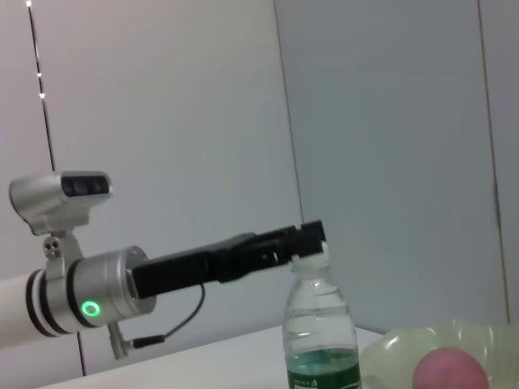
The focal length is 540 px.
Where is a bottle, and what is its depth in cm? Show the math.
Position in the image: (320, 337)
Opposite edges: (284, 343), (355, 334)
Apparent size = sqrt((355 - 284)^2 + (343 - 334)^2) = 72 px
Real size: about 5.9 cm
Depth = focal length * real size / apparent size = 540 * 5.9 / 72 = 44.2 cm
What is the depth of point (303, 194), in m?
0.94
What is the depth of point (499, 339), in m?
0.58
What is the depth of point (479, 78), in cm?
59.8
